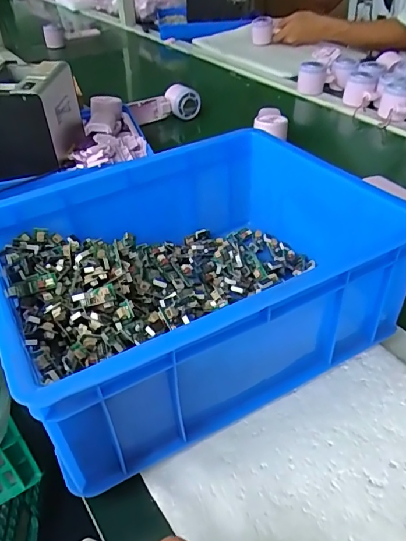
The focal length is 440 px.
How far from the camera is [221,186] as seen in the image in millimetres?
540

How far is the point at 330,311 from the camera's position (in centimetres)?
35.1

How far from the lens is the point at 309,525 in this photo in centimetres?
30.3

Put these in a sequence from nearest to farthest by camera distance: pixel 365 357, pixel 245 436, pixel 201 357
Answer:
1. pixel 201 357
2. pixel 245 436
3. pixel 365 357

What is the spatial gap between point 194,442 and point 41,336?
145mm

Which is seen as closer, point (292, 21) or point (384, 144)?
point (384, 144)

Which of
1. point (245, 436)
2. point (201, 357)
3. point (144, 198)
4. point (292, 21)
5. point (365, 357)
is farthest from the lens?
point (292, 21)

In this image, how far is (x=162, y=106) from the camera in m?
0.85

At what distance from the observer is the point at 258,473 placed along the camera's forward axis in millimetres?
332

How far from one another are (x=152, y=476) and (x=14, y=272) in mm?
208

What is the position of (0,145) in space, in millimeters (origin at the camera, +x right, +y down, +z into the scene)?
(-287, -177, 622)

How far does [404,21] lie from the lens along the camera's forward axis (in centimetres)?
107.4

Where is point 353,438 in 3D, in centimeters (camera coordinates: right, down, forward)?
(12.0, 13.5, 35.4)

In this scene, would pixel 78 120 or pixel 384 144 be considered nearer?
pixel 78 120

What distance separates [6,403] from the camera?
0.52m

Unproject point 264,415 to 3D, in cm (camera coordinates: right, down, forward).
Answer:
(5.2, 12.3, 37.1)

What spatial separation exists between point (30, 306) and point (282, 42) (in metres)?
1.09

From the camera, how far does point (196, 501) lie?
32.0cm

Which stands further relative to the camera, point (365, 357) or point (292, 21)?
point (292, 21)

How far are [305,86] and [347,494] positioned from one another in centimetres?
85.0

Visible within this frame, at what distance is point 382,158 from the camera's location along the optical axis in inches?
34.66

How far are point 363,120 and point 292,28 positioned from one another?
1.446 ft

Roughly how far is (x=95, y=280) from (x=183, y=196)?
0.19 metres
